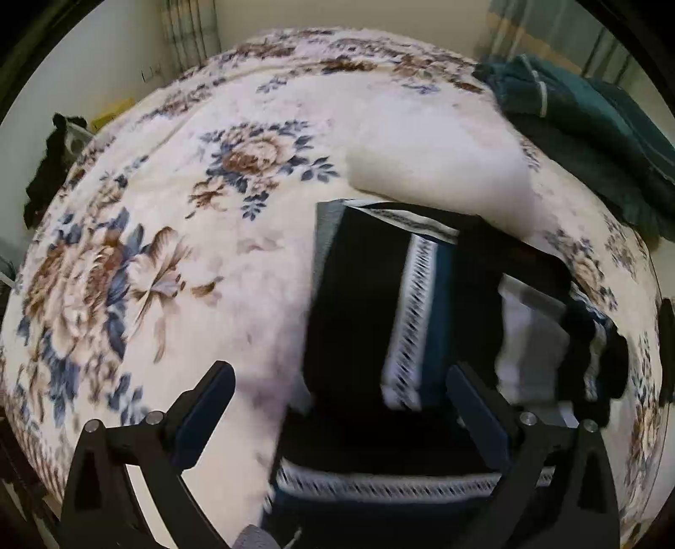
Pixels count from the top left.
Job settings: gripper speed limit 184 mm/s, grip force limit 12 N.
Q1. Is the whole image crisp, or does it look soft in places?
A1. The image looks somewhat soft, with fine detail smeared in places.

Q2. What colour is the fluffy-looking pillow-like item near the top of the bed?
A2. White

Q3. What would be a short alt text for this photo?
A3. Gripper above clothing on a bed

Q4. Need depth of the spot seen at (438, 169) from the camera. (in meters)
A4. 0.304m

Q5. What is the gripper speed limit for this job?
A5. The gripper speed limit is 184 mm/s.

